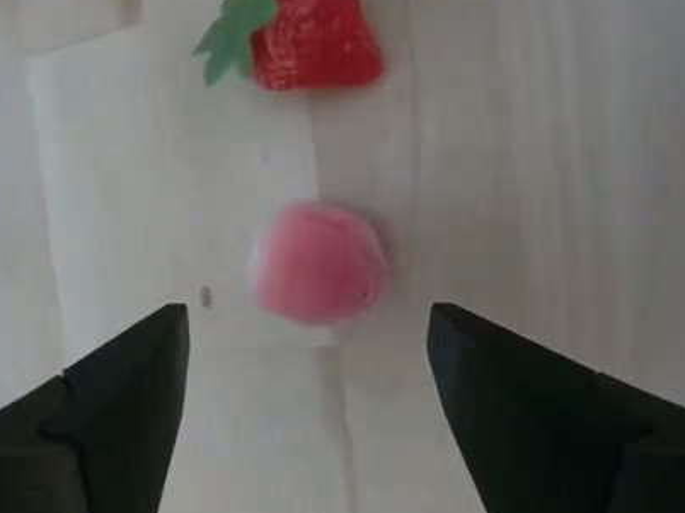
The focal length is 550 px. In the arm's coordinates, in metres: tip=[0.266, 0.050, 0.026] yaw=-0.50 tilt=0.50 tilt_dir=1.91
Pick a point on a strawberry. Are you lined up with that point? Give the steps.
Strawberry: at (299, 36)
Going straight down, the gripper lands at: (337, 318)
Gap right in the picture ≈ -0.007 m
Gap up in the picture ≈ 0.062 m
Picture right, in the arm's axes = (cos(yaw), sin(yaw)) = (cos(-0.50), sin(-0.50)) = (0.878, -0.479)
Picture up, in the arm's axes = (-sin(yaw), cos(yaw)) = (0.479, 0.878)
Move = gap right × picture right + gap up × picture up = -0.007 × (0.878, -0.479) + 0.062 × (0.479, 0.878) = (0.024, 0.058) m
Goal = tip + move = (0.266, 0.050) + (0.024, 0.058) = (0.290, 0.108) m
Length of the move = √(0.024² + 0.058²) = 0.063 m
Lined up (within 0.02 m)? 0.063 ≥ 0.02, so no
